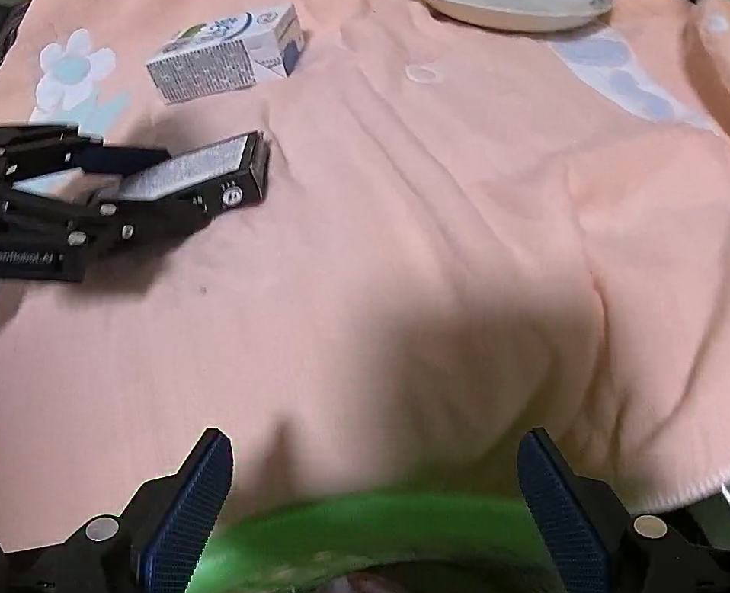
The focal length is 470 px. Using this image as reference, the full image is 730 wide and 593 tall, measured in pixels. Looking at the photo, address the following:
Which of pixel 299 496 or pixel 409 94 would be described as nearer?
pixel 299 496

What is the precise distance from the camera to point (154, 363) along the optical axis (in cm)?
18.0

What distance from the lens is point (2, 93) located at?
1.194 feet

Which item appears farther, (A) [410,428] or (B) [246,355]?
(B) [246,355]

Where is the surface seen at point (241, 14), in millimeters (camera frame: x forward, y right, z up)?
(311, -97, 222)

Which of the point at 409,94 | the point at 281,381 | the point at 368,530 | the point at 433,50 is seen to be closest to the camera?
the point at 368,530

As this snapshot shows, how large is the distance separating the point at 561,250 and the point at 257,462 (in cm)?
13.1

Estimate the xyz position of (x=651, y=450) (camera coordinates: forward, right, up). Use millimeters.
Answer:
(136, 101, -54)

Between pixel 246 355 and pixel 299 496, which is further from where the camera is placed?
pixel 246 355

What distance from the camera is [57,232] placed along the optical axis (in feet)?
0.504

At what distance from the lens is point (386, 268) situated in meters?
0.186

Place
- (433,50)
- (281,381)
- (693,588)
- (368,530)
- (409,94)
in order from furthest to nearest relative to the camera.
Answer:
(433,50) → (409,94) → (281,381) → (368,530) → (693,588)

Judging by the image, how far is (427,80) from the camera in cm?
27.0

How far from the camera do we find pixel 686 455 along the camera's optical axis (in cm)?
12.7

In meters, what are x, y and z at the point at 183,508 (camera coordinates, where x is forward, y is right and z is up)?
(0.079, -0.036, -0.041)

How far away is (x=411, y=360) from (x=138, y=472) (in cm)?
11.2

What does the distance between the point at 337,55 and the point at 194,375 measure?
248 mm

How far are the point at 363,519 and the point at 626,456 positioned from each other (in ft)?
0.319

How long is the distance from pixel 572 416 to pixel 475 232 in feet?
0.257

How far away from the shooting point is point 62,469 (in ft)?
0.516

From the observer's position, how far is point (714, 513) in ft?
0.394

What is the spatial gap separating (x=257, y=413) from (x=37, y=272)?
0.343ft

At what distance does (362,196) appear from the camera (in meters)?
0.211
